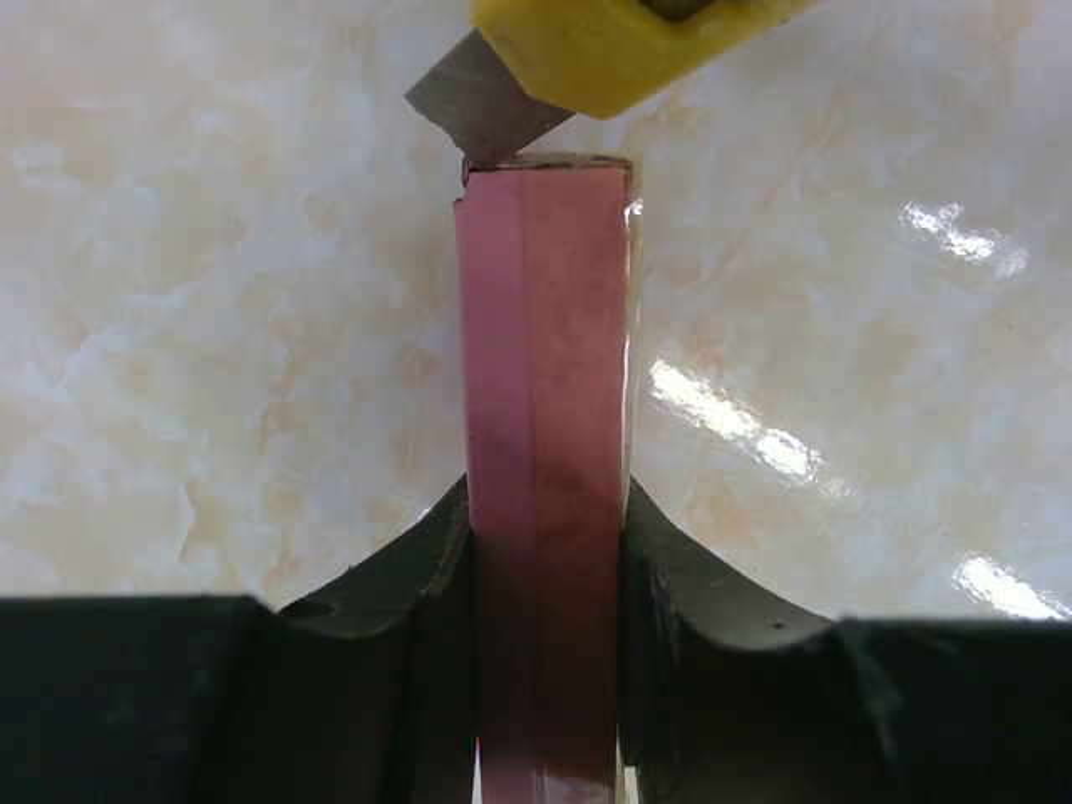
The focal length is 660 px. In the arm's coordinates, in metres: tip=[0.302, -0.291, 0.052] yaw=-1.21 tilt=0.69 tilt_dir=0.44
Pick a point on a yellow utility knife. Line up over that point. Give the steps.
Yellow utility knife: pixel (541, 62)
Going straight down, the gripper lands at: (548, 487)
Offset right in the image ≈ 0.004 m
Offset up in the image ≈ 0.068 m
Image right, in the arm's axes = (cos(yaw), sin(yaw)) = (cos(-1.21), sin(-1.21)) = (0.353, -0.936)
Image up, in the arm's axes = (-sin(yaw), cos(yaw)) = (0.936, 0.353)
Move = offset right × image right + offset up × image up = 0.004 × (0.353, -0.936) + 0.068 × (0.936, 0.353) = (0.065, 0.020) m
Goal = tip + move = (0.302, -0.291) + (0.065, 0.020) = (0.367, -0.271) m
Distance to move = √(0.065² + 0.020²) = 0.068 m
Lined up to begin with (within 0.02 m)? 0.068 ≥ 0.02, so no
